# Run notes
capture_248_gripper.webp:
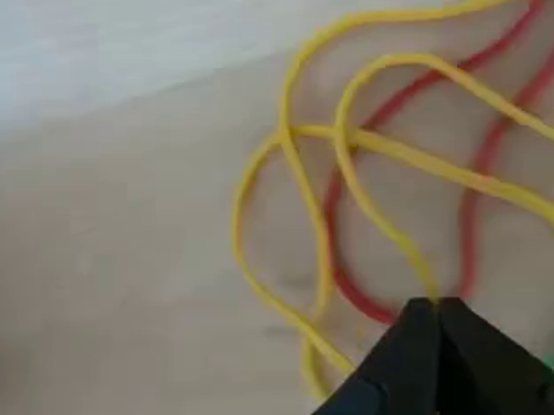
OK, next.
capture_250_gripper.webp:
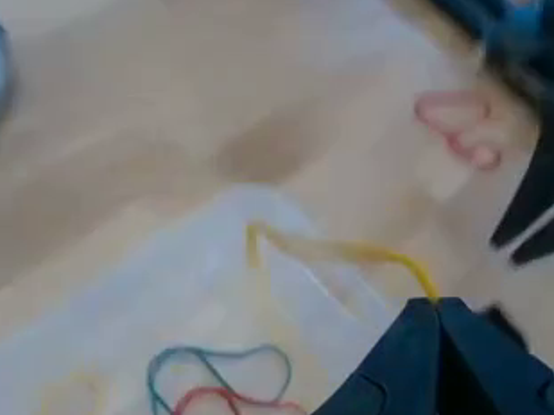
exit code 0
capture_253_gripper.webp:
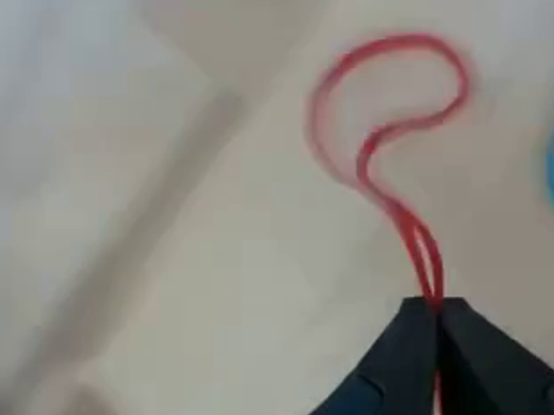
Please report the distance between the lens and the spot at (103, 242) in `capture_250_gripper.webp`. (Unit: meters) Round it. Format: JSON {"answer_m": 0.37}
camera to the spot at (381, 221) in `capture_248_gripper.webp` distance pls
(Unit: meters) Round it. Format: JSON {"answer_m": 0.12}
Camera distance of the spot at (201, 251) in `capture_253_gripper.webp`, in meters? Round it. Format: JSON {"answer_m": 0.17}
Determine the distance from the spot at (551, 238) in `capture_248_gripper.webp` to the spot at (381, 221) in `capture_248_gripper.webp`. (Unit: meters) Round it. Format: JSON {"answer_m": 0.03}
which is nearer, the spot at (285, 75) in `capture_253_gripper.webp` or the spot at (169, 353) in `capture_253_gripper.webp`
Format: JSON {"answer": "spot at (285, 75) in `capture_253_gripper.webp`"}
